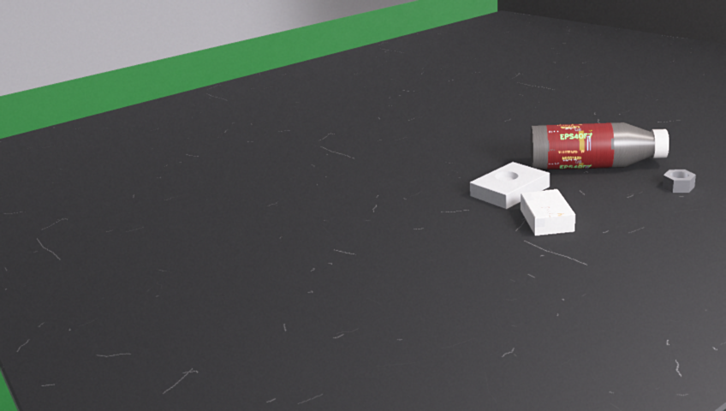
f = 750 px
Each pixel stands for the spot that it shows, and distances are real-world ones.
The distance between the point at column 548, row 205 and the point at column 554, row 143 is 114 mm.
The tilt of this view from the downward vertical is 65°.
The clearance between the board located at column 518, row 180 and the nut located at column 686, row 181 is 110 mm.
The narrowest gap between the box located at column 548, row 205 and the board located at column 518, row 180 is 12 mm.
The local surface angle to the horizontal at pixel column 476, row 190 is 90°.
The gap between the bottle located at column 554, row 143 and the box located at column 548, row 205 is 72 mm.
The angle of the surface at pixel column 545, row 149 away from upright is 17°.
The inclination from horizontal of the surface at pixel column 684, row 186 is 89°.
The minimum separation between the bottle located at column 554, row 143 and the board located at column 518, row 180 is 10 mm.
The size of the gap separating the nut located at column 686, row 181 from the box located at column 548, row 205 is 112 mm.
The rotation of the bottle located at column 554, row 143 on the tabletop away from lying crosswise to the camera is 8°.
